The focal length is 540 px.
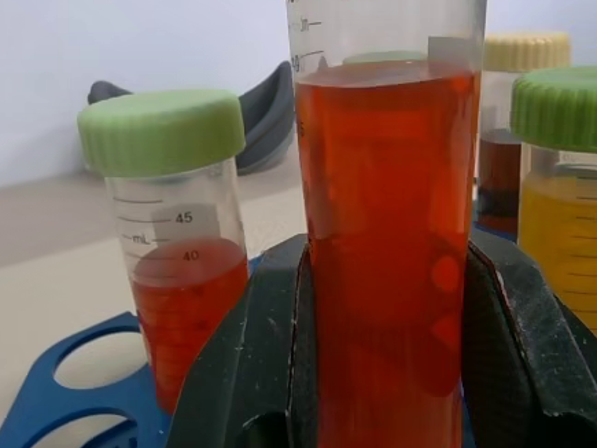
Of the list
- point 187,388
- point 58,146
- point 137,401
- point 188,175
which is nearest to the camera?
point 187,388

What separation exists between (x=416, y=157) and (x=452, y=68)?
0.040 ft

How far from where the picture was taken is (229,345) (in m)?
0.066

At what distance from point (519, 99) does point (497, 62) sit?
8.2cm

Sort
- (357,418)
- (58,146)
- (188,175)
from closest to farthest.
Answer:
(357,418) < (188,175) < (58,146)

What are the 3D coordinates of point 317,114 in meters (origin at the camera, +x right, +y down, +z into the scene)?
(0.003, -0.015, 0.072)

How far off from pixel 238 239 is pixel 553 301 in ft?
0.280

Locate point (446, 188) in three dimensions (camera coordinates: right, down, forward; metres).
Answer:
(0.020, -0.005, 0.072)

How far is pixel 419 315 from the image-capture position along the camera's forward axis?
3.04 inches

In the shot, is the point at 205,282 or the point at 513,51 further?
the point at 513,51

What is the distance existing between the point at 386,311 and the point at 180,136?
0.058m

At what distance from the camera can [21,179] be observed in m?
0.501

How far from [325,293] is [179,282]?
56 millimetres

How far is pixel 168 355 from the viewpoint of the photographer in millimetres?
136

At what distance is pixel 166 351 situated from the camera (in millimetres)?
135

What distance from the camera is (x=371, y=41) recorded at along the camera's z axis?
0.218 ft

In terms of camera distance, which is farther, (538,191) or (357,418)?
(538,191)

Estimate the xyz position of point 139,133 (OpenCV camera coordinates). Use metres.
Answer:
(-0.031, -0.018, 0.109)

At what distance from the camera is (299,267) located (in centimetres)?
8.1

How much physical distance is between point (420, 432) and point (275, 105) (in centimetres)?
41.6

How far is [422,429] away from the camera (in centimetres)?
8.7

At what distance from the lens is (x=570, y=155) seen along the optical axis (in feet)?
0.365

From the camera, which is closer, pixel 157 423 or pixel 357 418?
pixel 357 418
